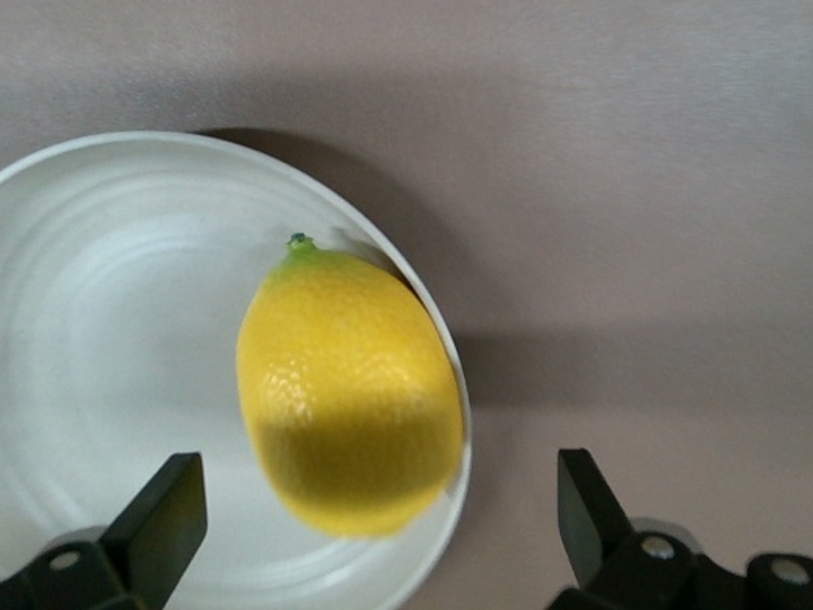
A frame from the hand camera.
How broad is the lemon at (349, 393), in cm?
around 6.1 cm
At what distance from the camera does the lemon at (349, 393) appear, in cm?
around 15.7 cm
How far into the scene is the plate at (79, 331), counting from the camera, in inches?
around 8.6 in
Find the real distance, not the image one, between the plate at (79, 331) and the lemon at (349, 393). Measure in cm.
around 12.4 cm
